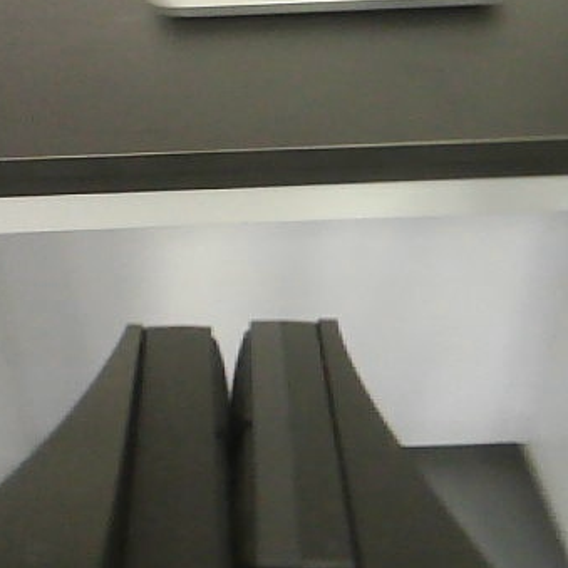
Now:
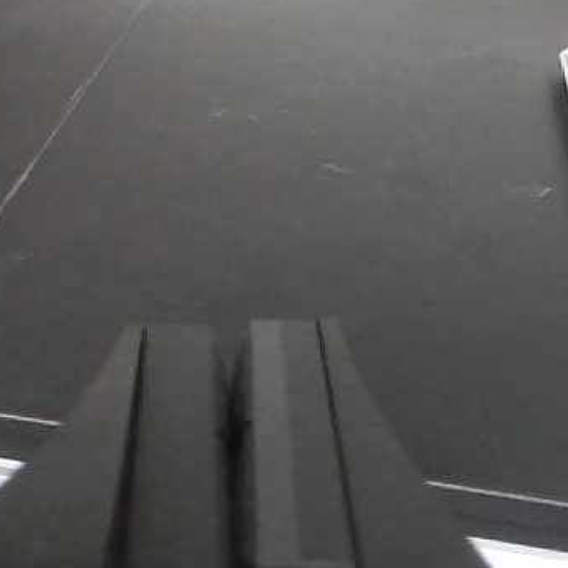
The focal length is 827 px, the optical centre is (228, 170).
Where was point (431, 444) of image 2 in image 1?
[19, 144]
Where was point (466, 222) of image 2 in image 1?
[73, 38]
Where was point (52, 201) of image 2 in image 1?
out of view
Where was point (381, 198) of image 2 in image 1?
[15, 32]
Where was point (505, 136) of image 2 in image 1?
out of view
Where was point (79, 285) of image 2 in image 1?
out of view
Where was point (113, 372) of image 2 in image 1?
on the gripper
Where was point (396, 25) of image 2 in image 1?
out of view
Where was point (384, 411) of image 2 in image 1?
out of view
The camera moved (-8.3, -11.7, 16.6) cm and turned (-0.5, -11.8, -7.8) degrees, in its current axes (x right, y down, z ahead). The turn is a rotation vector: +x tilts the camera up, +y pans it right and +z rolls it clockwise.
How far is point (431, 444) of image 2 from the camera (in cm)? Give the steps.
In image 1: (19, 144)
Lens distortion: small
Without the rotation = (19, 144) rotated by (0.5, 11.8, 7.8) degrees = (199, 122)
Parallax in y = 122 - 444 = -322 px
Pixels from centre = 122 - 170 = -48 px
Depth = (focal length × move down - pixels from centre × move ahead) / parallax = (827 × (-11.7) - (-48) × 16.6) / (-322) = (-9675.9 - (-796.8)) / (-322) = -8879.1 / (-322) = 27.6 cm
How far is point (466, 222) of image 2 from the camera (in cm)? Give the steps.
In image 1: (73, 38)
Lens distortion: small
Without the rotation = (73, 38) rotated by (0.5, 11.8, 7.8) degrees = (264, 25)
Parallax in x = 264 - 466 = -202 px
Pixels from centre = 264 - 228 = 36 px
Depth = (focal length × move right - pixels from centre × move ahead) / parallax = (827 × (-8.3) - 36 × 16.6) / (-202) = (-6864.1 - 597.6) / (-202) = -7461.7 / (-202) = 36.9 cm
